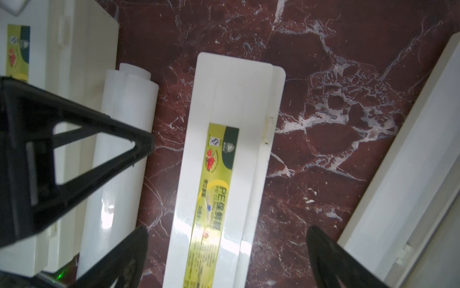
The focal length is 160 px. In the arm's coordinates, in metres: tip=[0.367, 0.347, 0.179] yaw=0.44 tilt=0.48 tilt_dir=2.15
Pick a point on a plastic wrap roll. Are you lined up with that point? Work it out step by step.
Plastic wrap roll: pixel (130, 91)
Where the gripper would land: (231, 197)
Gap right in the picture: about -0.135 m
Gap up in the picture: about 0.112 m
Picture right, in the arm's axes = (cos(yaw), sin(yaw)) = (cos(0.44), sin(0.44)) = (0.905, 0.426)
Picture up, in the arm's axes = (-sin(yaw), cos(yaw)) = (-0.426, 0.905)
Move = gap right * picture right + gap up * picture up = -0.135 * (0.905, 0.426) + 0.112 * (-0.426, 0.905) = (-0.170, 0.044) m
Target = tip + move = (0.367, 0.347) + (-0.170, 0.044) = (0.197, 0.391) m
Distance to move = sqrt((-0.170)^2 + 0.044^2) = 0.176 m
Lined up (within 0.02 m)? 0.176 >= 0.02, so no
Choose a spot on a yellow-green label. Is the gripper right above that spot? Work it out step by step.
Yellow-green label: pixel (222, 135)
Where the gripper would land: (231, 197)
Gap right in the picture: about -0.009 m
Gap up in the picture: about 0.057 m
Picture right, in the arm's axes = (cos(yaw), sin(yaw)) = (cos(0.44), sin(0.44)) = (0.905, 0.426)
Picture up, in the arm's axes = (-sin(yaw), cos(yaw)) = (-0.426, 0.905)
Move = gap right * picture right + gap up * picture up = -0.009 * (0.905, 0.426) + 0.057 * (-0.426, 0.905) = (-0.032, 0.048) m
Target = tip + move = (0.367, 0.347) + (-0.032, 0.048) = (0.335, 0.395) m
Distance to move = sqrt((-0.032)^2 + 0.048^2) = 0.058 m
Lined up (within 0.02 m)? 0.058 >= 0.02, so no
